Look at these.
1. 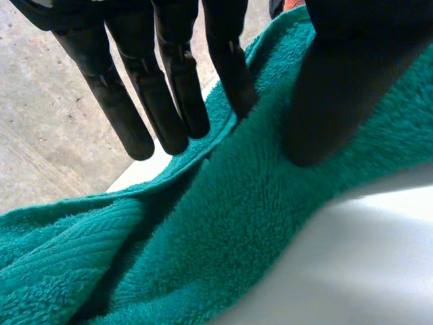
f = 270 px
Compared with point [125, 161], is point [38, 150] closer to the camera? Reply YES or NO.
YES
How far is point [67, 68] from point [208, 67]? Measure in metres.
Just about 0.374m.
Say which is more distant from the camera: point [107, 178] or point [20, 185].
Point [107, 178].
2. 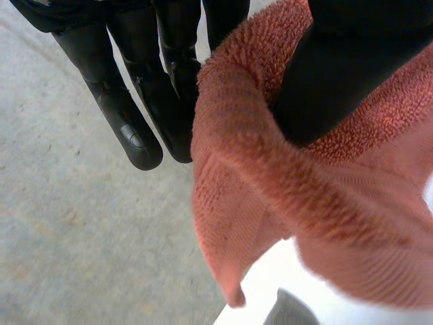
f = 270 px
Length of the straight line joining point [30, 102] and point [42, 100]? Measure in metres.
Around 0.025m, point to point.
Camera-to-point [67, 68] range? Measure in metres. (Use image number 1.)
Somewhere near 0.528m.
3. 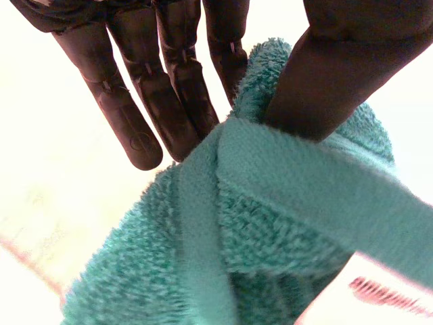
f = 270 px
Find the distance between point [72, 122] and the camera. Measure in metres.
0.501m.
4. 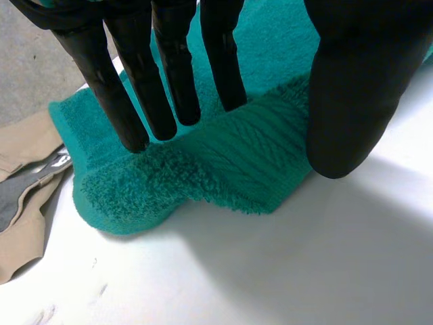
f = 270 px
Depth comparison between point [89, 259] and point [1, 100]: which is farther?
Point [1, 100] is the more distant one.
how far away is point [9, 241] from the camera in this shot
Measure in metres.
Somewhere near 0.200m.
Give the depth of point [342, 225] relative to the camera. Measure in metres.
0.116m or so.
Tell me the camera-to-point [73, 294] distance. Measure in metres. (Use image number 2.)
0.566m or so.
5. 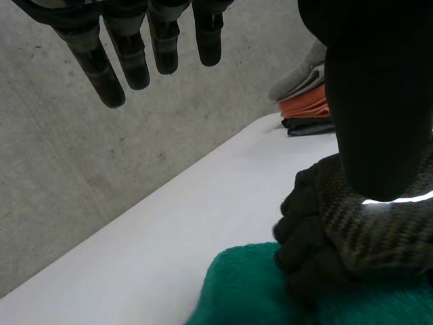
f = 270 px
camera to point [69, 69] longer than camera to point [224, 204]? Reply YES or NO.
YES
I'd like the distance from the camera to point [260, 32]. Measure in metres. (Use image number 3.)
The camera is 0.586m from point [260, 32].
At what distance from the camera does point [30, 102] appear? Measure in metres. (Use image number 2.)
That's 0.588m.
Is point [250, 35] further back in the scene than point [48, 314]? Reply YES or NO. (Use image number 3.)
YES
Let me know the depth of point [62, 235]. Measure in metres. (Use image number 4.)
0.201m, roughly.
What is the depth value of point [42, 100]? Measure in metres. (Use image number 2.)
I'd estimate 0.594m.
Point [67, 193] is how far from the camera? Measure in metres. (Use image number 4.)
About 0.241m.
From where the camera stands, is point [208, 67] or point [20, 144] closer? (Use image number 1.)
That's point [20, 144].
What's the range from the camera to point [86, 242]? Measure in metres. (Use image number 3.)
0.500m.
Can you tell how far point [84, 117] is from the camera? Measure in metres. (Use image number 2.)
Point [84, 117] sits about 0.609m away.
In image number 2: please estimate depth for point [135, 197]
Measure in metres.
That's 0.615m.
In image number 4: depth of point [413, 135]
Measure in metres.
I'd say 0.132m.
